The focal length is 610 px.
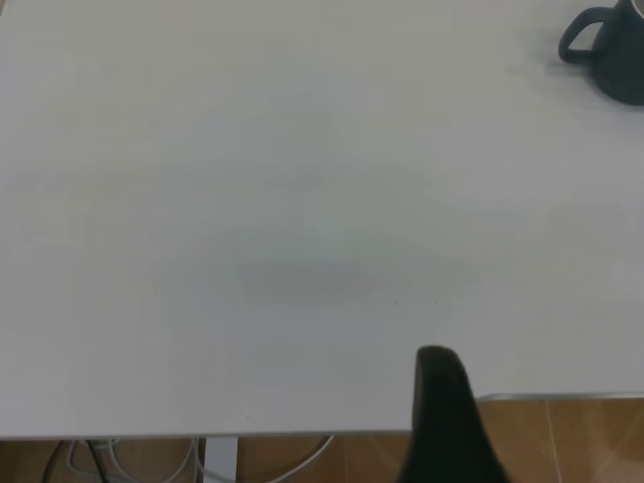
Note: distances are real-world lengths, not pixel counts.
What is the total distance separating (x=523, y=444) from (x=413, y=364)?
0.158 m

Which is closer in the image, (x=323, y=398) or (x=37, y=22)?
(x=323, y=398)

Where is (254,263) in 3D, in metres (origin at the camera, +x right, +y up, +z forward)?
(-0.062, -0.012, 0.508)

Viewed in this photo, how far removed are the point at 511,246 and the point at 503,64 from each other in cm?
19.9

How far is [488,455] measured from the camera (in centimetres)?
8.4

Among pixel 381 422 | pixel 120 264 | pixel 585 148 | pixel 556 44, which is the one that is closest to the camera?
pixel 381 422

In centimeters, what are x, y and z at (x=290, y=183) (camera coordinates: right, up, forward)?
(-3.4, 5.8, 54.3)

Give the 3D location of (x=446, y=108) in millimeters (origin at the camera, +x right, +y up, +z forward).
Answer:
(110, 132, 580)

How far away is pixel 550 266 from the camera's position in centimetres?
50.6

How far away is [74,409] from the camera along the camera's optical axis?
0.456 m

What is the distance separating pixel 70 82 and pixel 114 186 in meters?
0.131

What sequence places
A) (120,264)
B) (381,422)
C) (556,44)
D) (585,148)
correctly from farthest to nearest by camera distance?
(556,44)
(585,148)
(120,264)
(381,422)

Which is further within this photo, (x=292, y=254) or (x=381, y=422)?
(x=292, y=254)

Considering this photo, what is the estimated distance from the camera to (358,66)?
60.3cm

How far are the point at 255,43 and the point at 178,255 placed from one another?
0.240 m

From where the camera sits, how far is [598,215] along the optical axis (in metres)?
0.527

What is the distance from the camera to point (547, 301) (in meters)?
0.492

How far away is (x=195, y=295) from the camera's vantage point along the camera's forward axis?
0.495 m

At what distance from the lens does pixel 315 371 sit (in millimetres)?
467

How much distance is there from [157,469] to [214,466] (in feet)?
0.190

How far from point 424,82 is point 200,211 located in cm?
24.8

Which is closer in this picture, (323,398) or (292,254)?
(323,398)

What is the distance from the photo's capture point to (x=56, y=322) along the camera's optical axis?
19.12 inches
